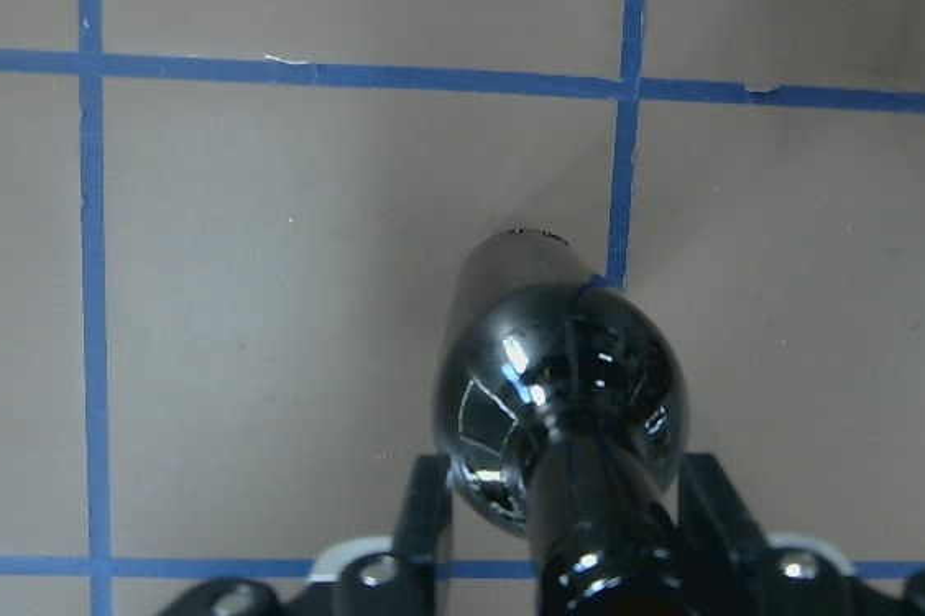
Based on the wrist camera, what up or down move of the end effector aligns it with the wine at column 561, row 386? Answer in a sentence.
Measured in the wrist cam image, the wine at column 561, row 386's vertical distance from the end effector's aim line is 1.4 cm up.
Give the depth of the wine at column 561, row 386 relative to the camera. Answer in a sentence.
Relative to the camera, the wine at column 561, row 386 sits at a depth of 19.0 cm.
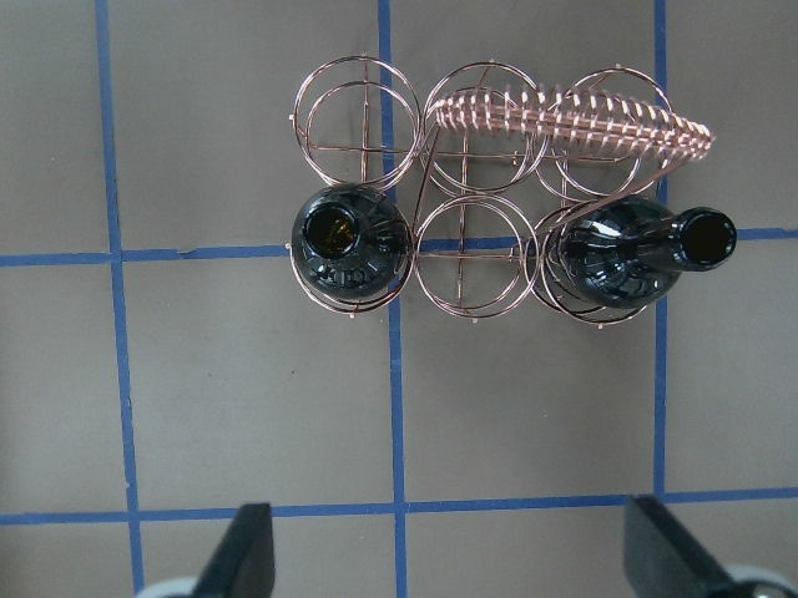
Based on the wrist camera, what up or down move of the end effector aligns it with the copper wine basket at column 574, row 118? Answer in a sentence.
Measured in the wrist cam image, the copper wine basket at column 574, row 118's vertical distance from the end effector's aim line is 11.4 cm up.
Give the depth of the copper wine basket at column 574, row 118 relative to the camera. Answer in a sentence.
Relative to the camera, the copper wine basket at column 574, row 118 sits at a depth of 18.3 cm.
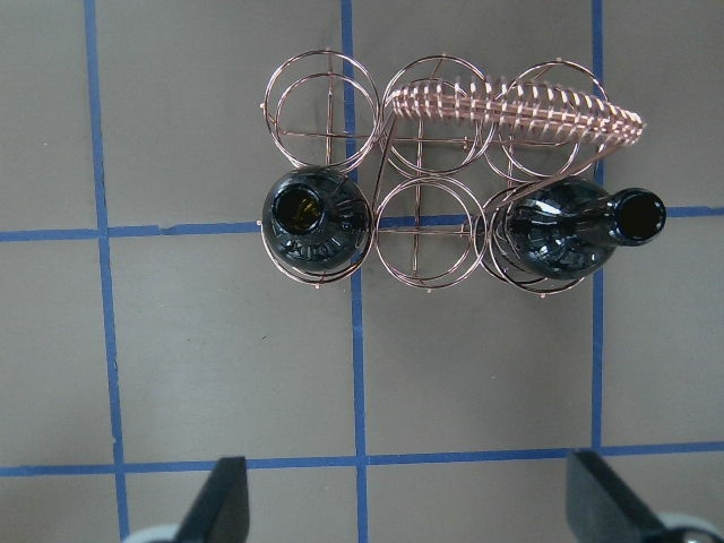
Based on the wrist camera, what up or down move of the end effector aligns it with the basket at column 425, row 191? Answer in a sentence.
Measured in the wrist cam image, the basket at column 425, row 191's vertical distance from the end effector's aim line is 10.3 cm up.
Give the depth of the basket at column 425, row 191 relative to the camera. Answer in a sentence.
Relative to the camera, the basket at column 425, row 191 sits at a depth of 50.6 cm.
